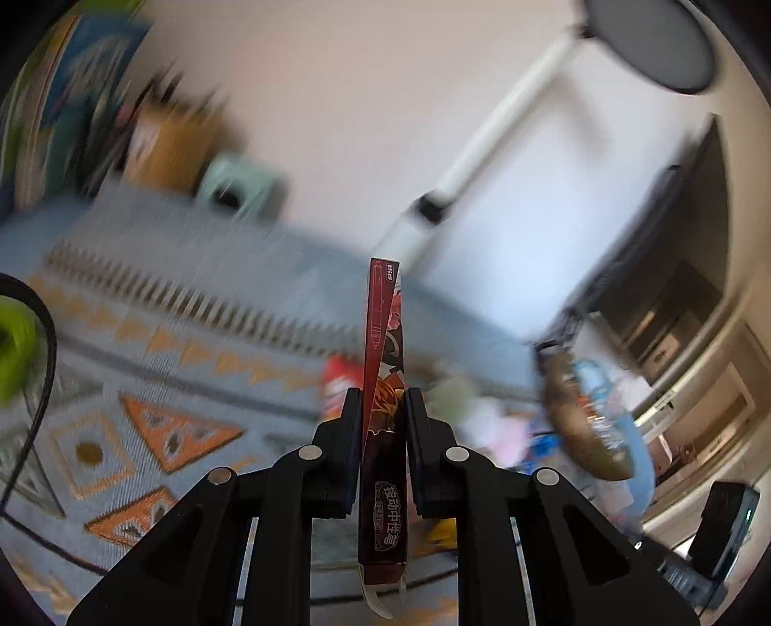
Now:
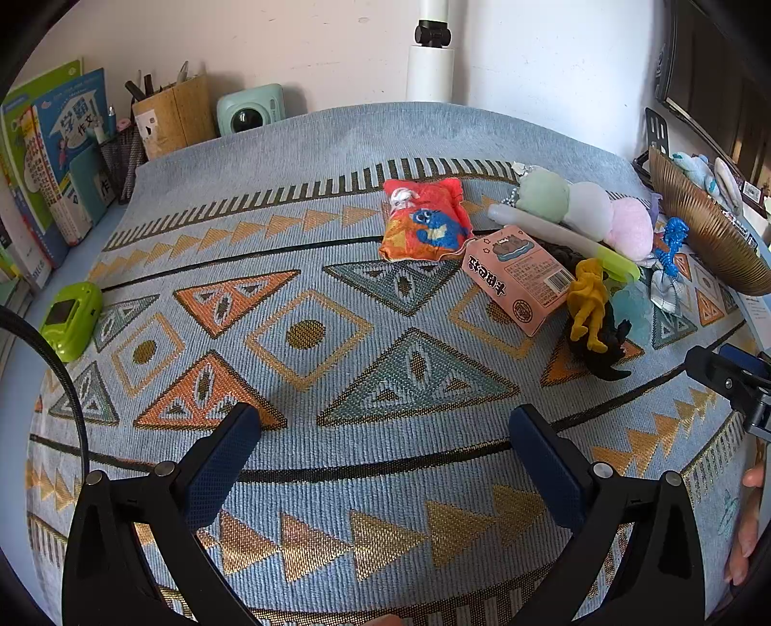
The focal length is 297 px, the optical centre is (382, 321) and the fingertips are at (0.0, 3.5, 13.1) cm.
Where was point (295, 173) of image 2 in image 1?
[250, 292]
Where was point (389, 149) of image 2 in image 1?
[341, 308]
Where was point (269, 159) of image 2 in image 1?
[231, 260]
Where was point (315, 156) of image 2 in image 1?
[275, 281]
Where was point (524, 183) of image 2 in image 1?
[442, 389]
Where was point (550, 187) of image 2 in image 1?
[461, 399]
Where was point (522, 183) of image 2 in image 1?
[441, 389]
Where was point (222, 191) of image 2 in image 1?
[178, 272]
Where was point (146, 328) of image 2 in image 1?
[89, 424]
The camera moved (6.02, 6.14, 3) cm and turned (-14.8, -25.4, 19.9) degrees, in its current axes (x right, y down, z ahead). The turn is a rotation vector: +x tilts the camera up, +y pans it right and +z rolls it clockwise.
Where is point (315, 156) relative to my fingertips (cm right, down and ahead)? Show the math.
In image 1: (275, 281)
Lens distortion: large, but it has little effect on this depth
With the camera's turn undone = (275, 281) rotated by (14.8, 25.4, -19.9) degrees = (387, 221)
Shift in x = 387 - 315 = 72 px
Pixels from centre = 387 - 382 = 5 px
Depth = (focal length * move right - pixels from centre * move ahead) / shift = (297 * 6.02 - 5 * 3) / 72 = (1787.94 - 15) / 72 = 1772.94 / 72 = 24.6 cm
Right of the camera ≈ -6.3 cm
Down from the camera ≈ -15.7 cm
From the fingertips = (right, down, depth) - fingertips = (-6.3, -15.7, 24.6) - (0.0, 3.5, 13.1) = (-6.3, -19.2, 11.5) cm
Would closing now pinch that exact spot? no
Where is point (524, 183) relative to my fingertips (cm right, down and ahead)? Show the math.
In image 1: (442, 389)
Lens distortion: too large to triangulate
Depth ≈ 18.4 cm
Right of the camera ≈ 10.5 cm
Down from the camera ≈ -10.2 cm
From the fingertips = (right, down, depth) - fingertips = (10.5, -10.2, 18.4) - (0.0, 3.5, 13.1) = (10.5, -13.7, 5.3) cm
Would closing now pinch that exact spot? no
